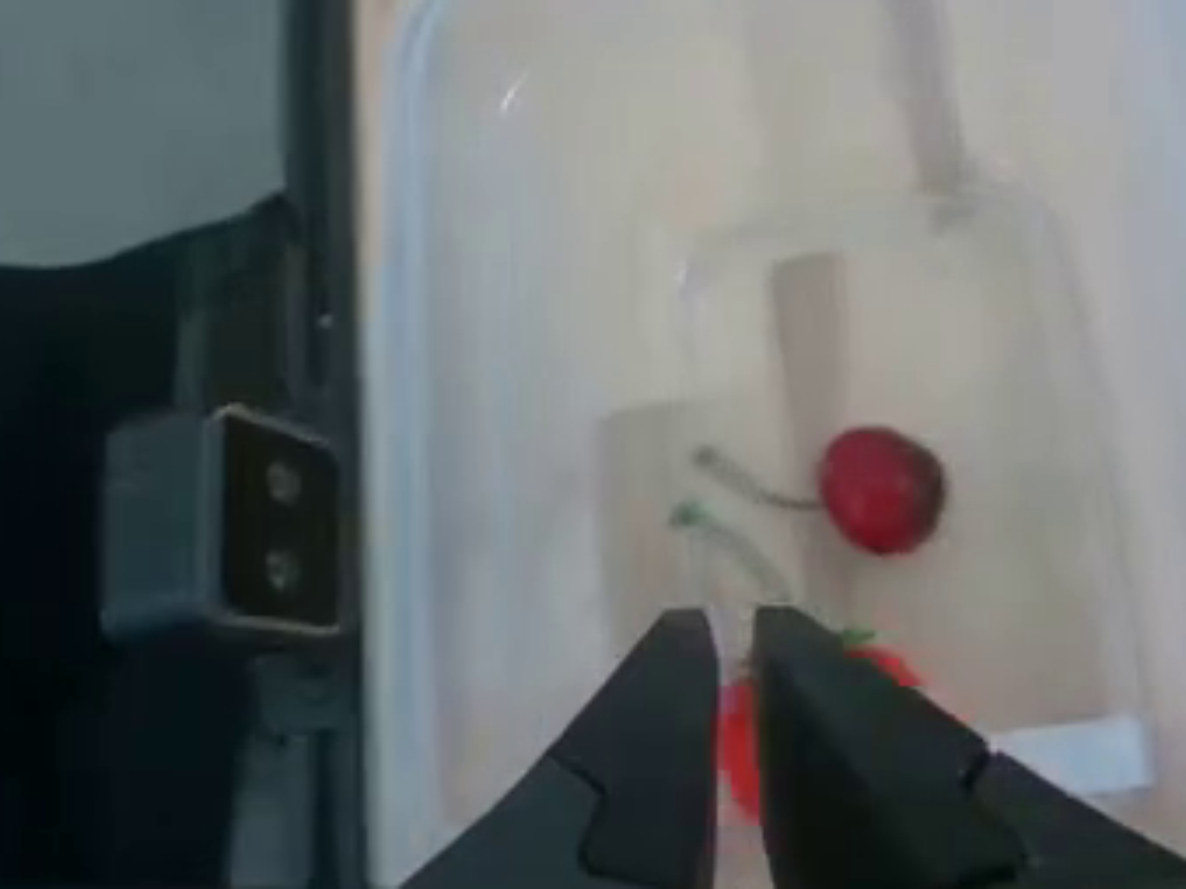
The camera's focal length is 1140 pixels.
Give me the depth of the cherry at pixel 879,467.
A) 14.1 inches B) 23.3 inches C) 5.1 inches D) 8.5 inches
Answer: D) 8.5 inches
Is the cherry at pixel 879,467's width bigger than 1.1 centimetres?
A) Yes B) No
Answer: A) Yes
